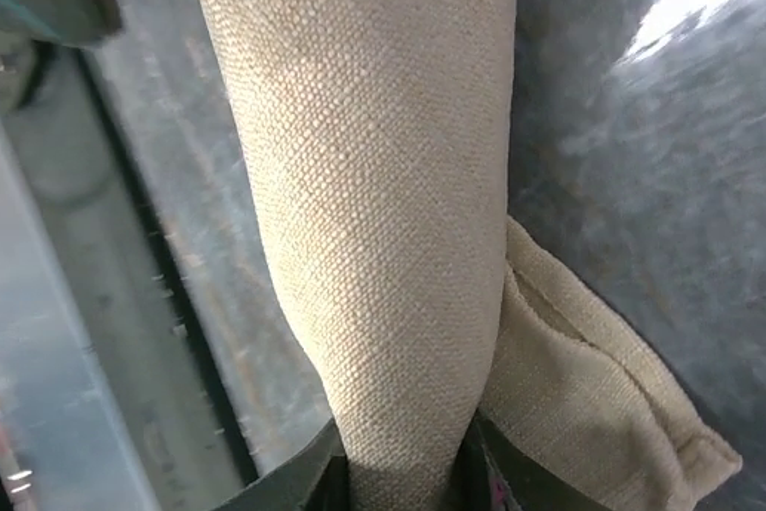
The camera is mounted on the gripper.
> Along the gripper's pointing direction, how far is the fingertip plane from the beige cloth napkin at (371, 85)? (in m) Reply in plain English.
To be level with the beige cloth napkin at (371, 85), the gripper must still advance 0.009 meters.
